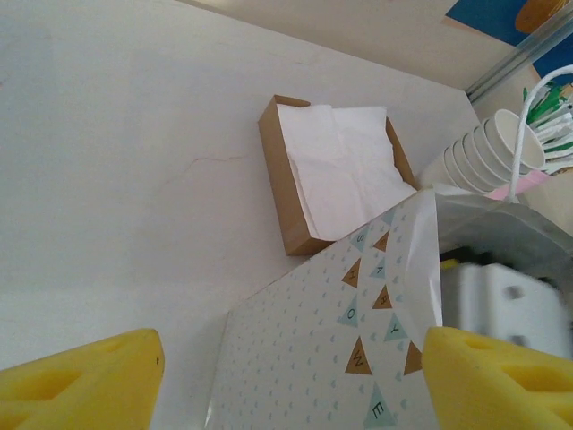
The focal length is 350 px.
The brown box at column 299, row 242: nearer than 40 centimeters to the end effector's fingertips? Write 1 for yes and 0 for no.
1
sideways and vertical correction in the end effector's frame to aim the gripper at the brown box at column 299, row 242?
right: 1.0 centimeters / down: 13.1 centimeters
